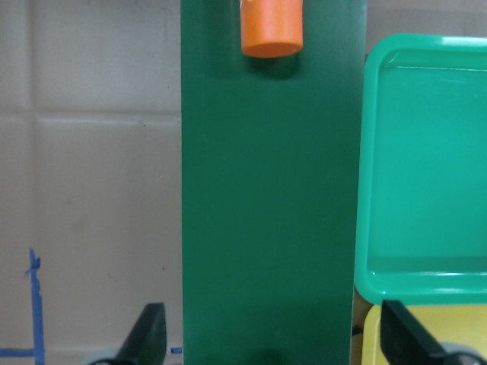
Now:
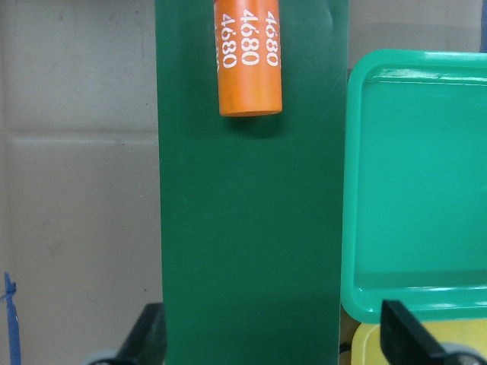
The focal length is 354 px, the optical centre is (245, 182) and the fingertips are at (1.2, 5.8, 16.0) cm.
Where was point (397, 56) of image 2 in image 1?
[414, 41]
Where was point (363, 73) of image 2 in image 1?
[380, 56]
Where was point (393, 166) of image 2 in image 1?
[406, 151]
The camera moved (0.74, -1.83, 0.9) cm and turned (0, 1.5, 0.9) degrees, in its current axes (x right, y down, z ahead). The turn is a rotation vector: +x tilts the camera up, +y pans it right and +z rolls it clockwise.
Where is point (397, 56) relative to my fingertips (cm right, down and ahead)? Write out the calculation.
Match in image 1: (414, 41)
Lens distortion: small
With the camera's turn undone = (414, 41) rotated by (0, -1.5, -0.9) degrees = (401, 40)
Shift in y = 40 - 56 = -16 px
Pixels from centre = 40 - 182 = -142 px
Depth = (focal length × move down - pixels from centre × move ahead) / shift = (354 × (-1.83) - (-142) × 0.9) / (-16) = (-647.82 - (-127.8)) / (-16) = -520.02 / (-16) = 32.5 cm
Right of the camera = (x - centre x) × depth / focal length = (397 - 245) × 32.5 / 354 = 14.0 cm
Down from the camera = (y - centre y) × depth / focal length = (56 - 182) × 32.5 / 354 = -11.6 cm
From the fingertips = (right, down, depth) - fingertips = (14.0, -11.6, 32.5) - (1.2, 5.8, 16.0) = (12.8, -17.4, 16.5) cm
Between the fingers? no
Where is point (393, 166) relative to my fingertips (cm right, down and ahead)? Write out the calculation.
Match in image 1: (406, 151)
Lens distortion: small
With the camera's turn undone = (406, 151) rotated by (0, -1.5, -0.9) degrees = (394, 149)
Shift in y = 149 - 166 = -17 px
Pixels from centre = 149 - 182 = -33 px
Depth = (focal length × move down - pixels from centre × move ahead) / shift = (354 × (-1.83) - (-33) × 0.9) / (-17) = (-647.82 - (-29.7)) / (-17) = -618.12 / (-17) = 36.4 cm
Right of the camera = (x - centre x) × depth / focal length = (393 - 245) × 36.4 / 354 = 15.2 cm
Down from the camera = (y - centre y) × depth / focal length = (166 - 182) × 36.4 / 354 = -1.6 cm
From the fingertips = (right, down, depth) - fingertips = (15.2, -1.6, 36.4) - (1.2, 5.8, 16.0) = (14.0, -7.4, 20.4) cm
Between the fingers? no
